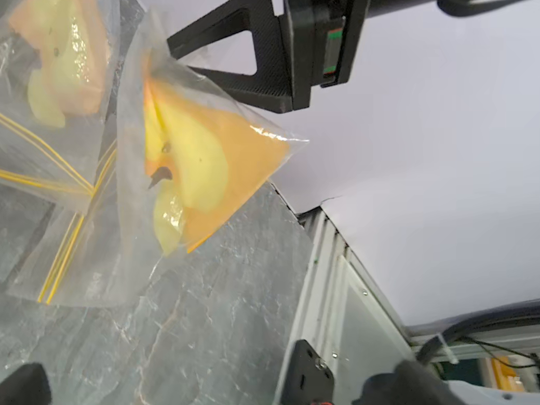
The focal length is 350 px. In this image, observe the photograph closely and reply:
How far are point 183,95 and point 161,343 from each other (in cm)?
19.5

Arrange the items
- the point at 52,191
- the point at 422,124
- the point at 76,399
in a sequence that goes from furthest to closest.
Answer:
the point at 422,124
the point at 52,191
the point at 76,399

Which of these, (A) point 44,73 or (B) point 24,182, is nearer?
(B) point 24,182

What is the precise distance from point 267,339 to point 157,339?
0.136 m

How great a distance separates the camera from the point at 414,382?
95 millimetres

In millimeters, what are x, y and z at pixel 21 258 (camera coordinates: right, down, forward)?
(-163, 35, 207)

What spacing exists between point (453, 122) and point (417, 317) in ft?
1.084

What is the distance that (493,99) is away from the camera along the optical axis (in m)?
0.434

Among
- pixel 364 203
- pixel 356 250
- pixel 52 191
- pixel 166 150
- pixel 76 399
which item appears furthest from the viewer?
pixel 356 250

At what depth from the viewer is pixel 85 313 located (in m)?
0.230

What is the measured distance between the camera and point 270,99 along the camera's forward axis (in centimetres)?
16.8

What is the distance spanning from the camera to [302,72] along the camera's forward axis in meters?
0.150

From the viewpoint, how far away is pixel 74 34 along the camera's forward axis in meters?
0.255

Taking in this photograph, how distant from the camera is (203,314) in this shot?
12.37 inches

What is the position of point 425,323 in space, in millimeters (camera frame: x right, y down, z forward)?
(251, 188, 650)

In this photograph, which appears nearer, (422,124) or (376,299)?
(422,124)

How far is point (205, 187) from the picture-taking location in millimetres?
170

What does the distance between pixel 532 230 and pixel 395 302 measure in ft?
0.710

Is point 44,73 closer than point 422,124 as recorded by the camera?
Yes

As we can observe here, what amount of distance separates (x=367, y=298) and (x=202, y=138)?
484mm

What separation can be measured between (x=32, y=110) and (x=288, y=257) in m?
0.320

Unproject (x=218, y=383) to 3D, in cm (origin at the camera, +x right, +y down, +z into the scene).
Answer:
(-4.6, 14.5, 30.3)

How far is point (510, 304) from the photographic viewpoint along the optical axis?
58.6cm
